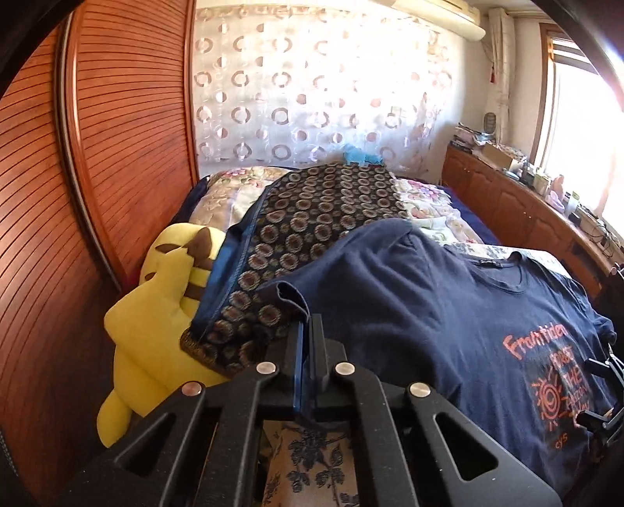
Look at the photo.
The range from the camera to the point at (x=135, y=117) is 47.4 cm.
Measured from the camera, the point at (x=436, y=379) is 11.7 cm away.
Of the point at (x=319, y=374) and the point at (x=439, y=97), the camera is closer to the point at (x=319, y=374).
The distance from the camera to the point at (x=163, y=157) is 70.1 cm.
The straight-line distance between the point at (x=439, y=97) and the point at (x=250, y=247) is 215.6 cm.
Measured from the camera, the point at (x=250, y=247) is 19.3 cm away.
